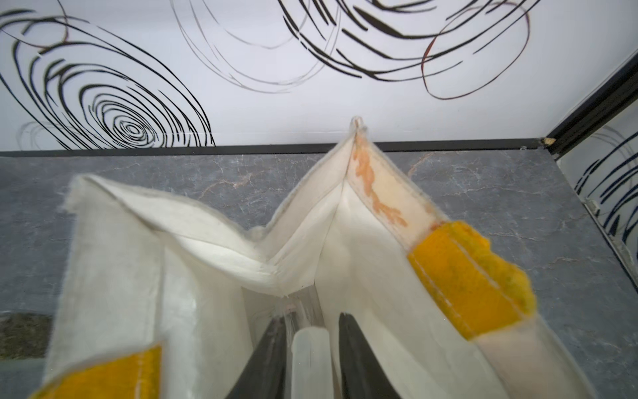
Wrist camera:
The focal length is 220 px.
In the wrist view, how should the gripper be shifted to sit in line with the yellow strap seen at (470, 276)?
right 2.4 inches / up 0.9 inches
